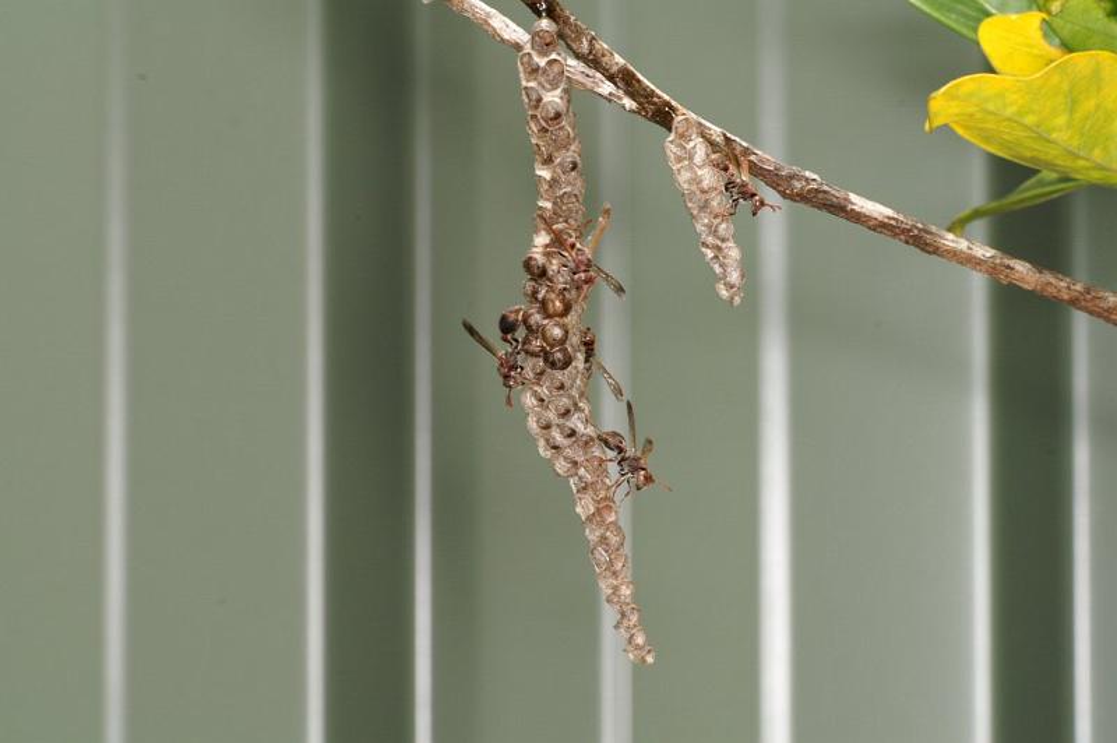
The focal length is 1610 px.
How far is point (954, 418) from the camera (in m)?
0.359
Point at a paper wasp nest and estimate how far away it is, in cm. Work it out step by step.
Position in the image: (566, 327)
Endpoints: (532, 31), (638, 662)
Apparent span = sqrt((638 - 532)**2 + (662 - 31)**2) = 640 px
Physical span ~ 10.8 cm
Distance = focal length * physical span / apparent span = 1610 * 10.8 / 640 = 27.2 cm
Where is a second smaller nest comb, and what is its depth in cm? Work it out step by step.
Position in the image: (707, 201)
Endpoints: (682, 115), (737, 303)
Apparent span = sqrt((737 - 682)**2 + (303 - 115)**2) = 196 px
Physical span ~ 3.2 cm
Distance = focal length * physical span / apparent span = 1610 * 3.2 / 196 = 26.3 cm
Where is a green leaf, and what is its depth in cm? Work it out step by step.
Position in the image: (1019, 199)
Endpoints: (947, 228), (1084, 180)
Apparent span = sqrt((1084 - 947)**2 + (228 - 180)**2) = 145 px
Physical span ~ 2.8 cm
Distance = focal length * physical span / apparent span = 1610 * 2.8 / 145 = 31.1 cm
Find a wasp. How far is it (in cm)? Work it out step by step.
Position in the image: (630, 457)
Endpoints: (627, 401), (638, 489)
Apparent span = sqrt((638 - 627)**2 + (489 - 401)**2) = 89 px
Physical span ~ 1.7 cm
Distance = focal length * physical span / apparent span = 1610 * 1.7 / 89 = 30.8 cm
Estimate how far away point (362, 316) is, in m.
0.349
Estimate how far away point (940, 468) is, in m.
0.358
